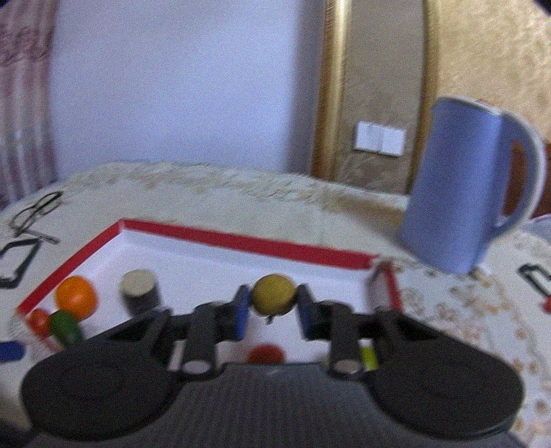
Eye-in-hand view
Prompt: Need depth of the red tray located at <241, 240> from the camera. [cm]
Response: Judging by eye, the red tray located at <241, 240> is 26.6 cm from the camera.

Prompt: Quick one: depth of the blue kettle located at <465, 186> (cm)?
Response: The picture puts the blue kettle located at <465, 186> at a depth of 24.6 cm.

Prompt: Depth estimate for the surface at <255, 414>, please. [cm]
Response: The surface at <255, 414> sits 4.1 cm from the camera.

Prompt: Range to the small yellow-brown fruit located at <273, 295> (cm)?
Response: The camera depth at the small yellow-brown fruit located at <273, 295> is 12.8 cm.

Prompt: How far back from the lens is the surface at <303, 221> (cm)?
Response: The surface at <303, 221> is at a depth of 38.9 cm.

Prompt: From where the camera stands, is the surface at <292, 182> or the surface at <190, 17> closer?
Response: In this photo, of the surface at <292, 182> and the surface at <190, 17>, the one closer to the camera is the surface at <292, 182>.

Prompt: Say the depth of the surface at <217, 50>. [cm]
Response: In this image, the depth of the surface at <217, 50> is roughly 71.3 cm.

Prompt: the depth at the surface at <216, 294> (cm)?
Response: The camera is separated from the surface at <216, 294> by 23.4 cm.

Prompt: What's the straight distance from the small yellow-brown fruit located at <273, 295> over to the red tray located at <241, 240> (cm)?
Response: The segment joining the small yellow-brown fruit located at <273, 295> and the red tray located at <241, 240> has a length of 14.4 cm.

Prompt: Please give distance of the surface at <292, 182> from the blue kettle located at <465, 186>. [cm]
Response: The blue kettle located at <465, 186> lies at a distance from the surface at <292, 182> of about 35.8 cm.

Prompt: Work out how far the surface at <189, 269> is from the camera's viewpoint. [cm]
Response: The surface at <189, 269> lies at roughly 26.0 cm from the camera.

